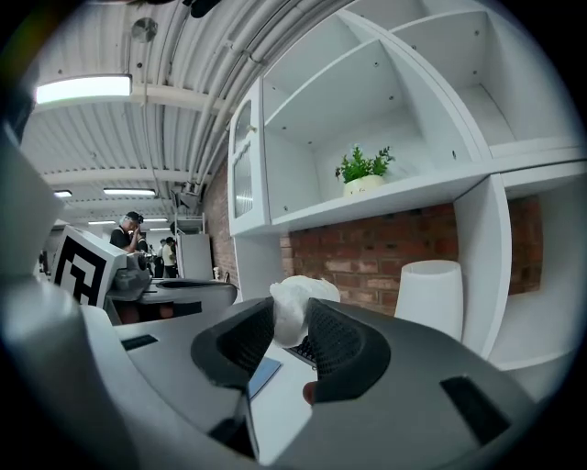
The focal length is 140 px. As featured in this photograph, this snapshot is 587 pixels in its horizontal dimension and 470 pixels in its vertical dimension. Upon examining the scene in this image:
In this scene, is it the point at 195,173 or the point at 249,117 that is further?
the point at 195,173

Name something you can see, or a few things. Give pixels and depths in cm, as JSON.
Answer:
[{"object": "pack", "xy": [296, 301], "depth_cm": 10.2}]

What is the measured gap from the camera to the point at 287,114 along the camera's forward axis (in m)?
0.336

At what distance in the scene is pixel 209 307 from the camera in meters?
0.120

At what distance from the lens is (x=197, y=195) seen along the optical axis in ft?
9.631

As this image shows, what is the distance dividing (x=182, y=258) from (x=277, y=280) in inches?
87.88

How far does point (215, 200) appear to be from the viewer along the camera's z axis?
2.133 m

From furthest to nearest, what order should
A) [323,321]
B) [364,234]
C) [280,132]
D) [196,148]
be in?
[196,148]
[364,234]
[280,132]
[323,321]

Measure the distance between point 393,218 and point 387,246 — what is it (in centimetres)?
9.5

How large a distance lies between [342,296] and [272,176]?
526 mm

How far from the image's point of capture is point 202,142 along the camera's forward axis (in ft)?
5.150

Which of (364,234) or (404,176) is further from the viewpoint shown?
(364,234)

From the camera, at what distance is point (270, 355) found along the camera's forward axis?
445mm

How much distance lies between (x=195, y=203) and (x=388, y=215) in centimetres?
417.9

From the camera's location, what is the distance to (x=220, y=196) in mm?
1908

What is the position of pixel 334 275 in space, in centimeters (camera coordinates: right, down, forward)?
(17.6, 19.4, 56.3)

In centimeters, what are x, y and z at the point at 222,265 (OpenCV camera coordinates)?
(-105.9, 53.2, 192.1)

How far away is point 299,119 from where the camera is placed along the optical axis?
1.185 feet
